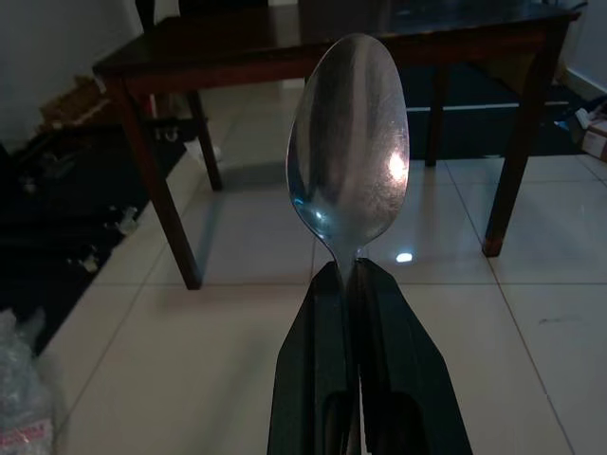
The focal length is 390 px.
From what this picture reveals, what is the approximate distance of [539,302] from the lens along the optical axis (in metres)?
0.970

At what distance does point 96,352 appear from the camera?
3.011 feet

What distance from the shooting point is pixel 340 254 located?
0.109 metres

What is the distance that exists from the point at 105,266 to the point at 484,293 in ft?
3.545

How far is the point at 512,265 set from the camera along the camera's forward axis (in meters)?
1.081

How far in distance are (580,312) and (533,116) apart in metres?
0.495

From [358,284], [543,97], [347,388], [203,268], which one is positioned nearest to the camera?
[347,388]

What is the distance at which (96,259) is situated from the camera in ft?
3.827

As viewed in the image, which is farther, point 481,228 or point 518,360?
point 481,228

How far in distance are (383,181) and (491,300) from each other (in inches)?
39.28

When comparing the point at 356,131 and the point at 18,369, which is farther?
the point at 18,369

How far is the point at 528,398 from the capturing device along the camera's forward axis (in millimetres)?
787

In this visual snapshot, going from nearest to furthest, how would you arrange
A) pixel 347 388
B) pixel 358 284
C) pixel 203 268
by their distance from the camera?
pixel 347 388
pixel 358 284
pixel 203 268

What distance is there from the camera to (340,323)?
77 millimetres

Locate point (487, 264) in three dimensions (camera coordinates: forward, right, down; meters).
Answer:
(1.084, 0.514, 0.117)

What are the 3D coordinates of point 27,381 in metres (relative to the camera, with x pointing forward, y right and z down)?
(0.836, -0.595, 0.342)

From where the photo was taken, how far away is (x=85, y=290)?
1089mm

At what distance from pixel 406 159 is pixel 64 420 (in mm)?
951

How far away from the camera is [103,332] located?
964 millimetres

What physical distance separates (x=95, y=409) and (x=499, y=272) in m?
1.038

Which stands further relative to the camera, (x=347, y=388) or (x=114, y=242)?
(x=114, y=242)

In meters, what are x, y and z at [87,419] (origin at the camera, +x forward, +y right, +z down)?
(0.794, -0.444, 0.403)
